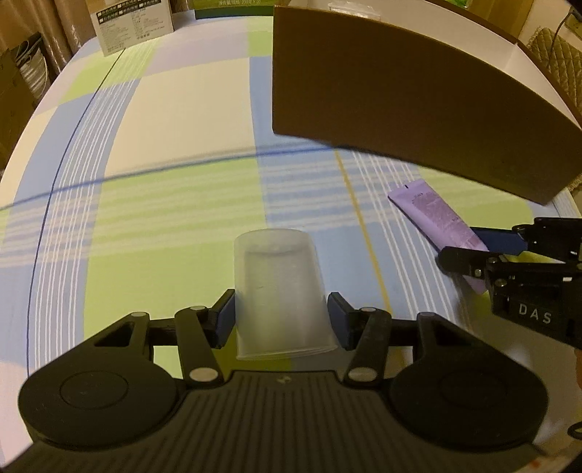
Operator: the frosted cup seen at (279, 298) broader than 6.9 cm
Write 1 for yes and 0 for no.
Robot: 0
